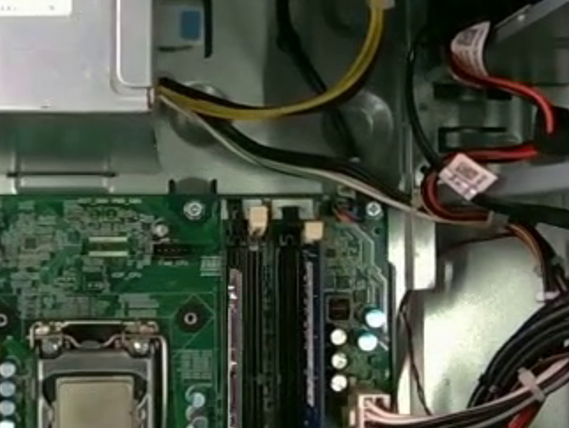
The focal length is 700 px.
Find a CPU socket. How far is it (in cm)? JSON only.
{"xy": [99, 389], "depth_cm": 27.4}
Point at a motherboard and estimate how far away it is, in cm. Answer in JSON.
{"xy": [29, 372], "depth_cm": 27.8}
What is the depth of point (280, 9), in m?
0.296
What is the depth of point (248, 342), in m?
0.278
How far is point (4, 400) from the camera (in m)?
0.278
